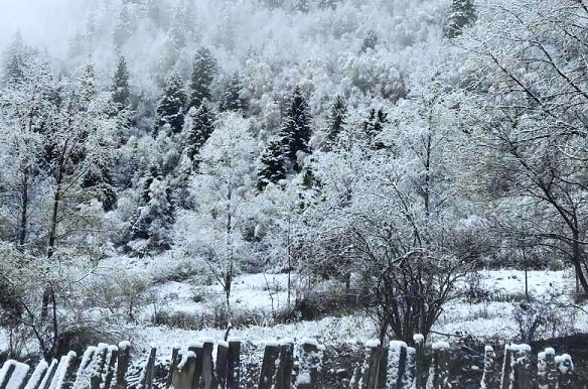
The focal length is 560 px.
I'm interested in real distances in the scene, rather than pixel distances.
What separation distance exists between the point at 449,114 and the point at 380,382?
16.4m

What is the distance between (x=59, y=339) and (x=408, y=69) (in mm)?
58997

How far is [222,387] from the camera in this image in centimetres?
476

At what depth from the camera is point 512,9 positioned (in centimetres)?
1123

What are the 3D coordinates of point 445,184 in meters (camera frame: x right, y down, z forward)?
(5.28, -0.38, 19.73)

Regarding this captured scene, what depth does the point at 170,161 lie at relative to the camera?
61.3 metres

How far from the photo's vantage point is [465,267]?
13.9m

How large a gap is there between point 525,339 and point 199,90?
64.9 meters

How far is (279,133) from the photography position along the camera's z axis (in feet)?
190

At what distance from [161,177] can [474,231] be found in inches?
1776

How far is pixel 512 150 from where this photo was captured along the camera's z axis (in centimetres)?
1106

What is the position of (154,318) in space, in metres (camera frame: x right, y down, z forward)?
(-5.60, 4.92, 23.04)

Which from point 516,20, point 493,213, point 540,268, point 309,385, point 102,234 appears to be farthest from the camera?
point 540,268

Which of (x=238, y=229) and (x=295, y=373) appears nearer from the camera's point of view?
(x=295, y=373)

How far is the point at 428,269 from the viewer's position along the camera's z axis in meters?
13.3

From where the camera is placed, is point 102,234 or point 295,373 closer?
point 295,373

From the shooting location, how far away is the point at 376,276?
14158 mm

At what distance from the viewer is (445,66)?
21.1 meters

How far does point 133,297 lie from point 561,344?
13.5 metres

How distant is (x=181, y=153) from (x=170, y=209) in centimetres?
1195

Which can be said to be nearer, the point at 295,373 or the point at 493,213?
the point at 295,373

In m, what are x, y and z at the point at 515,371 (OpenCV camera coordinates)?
(1.48, 1.17, 3.94)

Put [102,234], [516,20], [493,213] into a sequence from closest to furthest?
1. [516,20]
2. [493,213]
3. [102,234]
